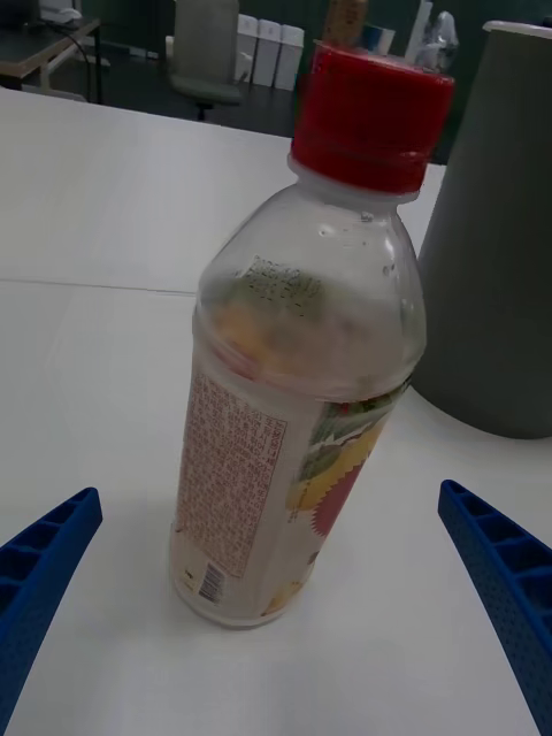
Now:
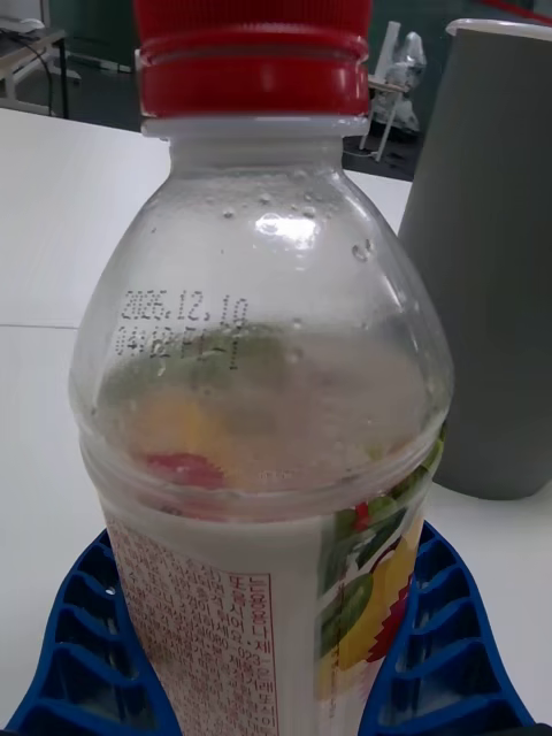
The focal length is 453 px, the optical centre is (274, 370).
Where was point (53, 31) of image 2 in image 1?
[89, 21]
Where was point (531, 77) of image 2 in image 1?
out of view
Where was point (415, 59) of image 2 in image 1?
[447, 40]
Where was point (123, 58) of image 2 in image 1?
[153, 44]
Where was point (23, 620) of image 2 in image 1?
[145, 495]
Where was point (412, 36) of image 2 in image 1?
[444, 15]
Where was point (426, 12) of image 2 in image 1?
out of view
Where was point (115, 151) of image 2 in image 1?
[165, 137]
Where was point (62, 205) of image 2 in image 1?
[126, 186]
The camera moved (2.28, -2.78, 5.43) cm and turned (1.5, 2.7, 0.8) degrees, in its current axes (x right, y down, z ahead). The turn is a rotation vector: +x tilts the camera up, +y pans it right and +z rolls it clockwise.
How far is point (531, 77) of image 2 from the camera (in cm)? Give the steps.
In image 1: out of view, so can't triangulate
Estimated depth ≈ 17.3 cm
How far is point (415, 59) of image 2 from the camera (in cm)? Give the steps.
In image 1: (447, 40)
Lens distortion: small
Without the rotation = (447, 40) rotated by (-1.5, -2.7, -0.8) degrees = (416, 61)
Parallax in y = 61 - 59 = 2 px, too small to triangulate
Estimated depth ≈ 352.2 cm
